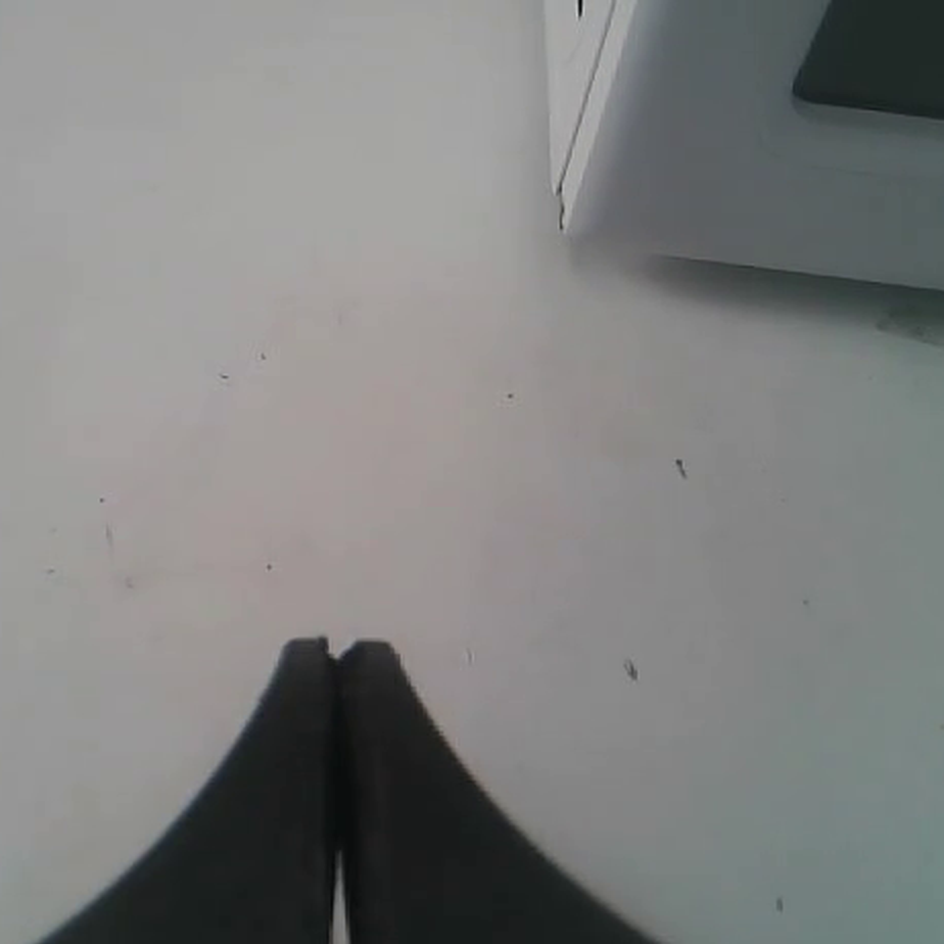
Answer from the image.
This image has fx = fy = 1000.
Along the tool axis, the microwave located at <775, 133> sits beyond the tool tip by 22.7 centimetres.
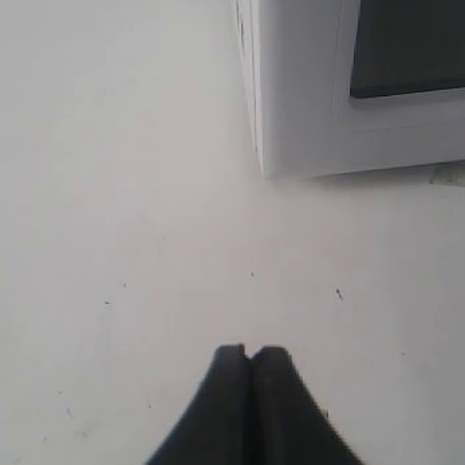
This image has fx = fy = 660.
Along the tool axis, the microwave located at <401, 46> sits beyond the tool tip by 28.0 centimetres.
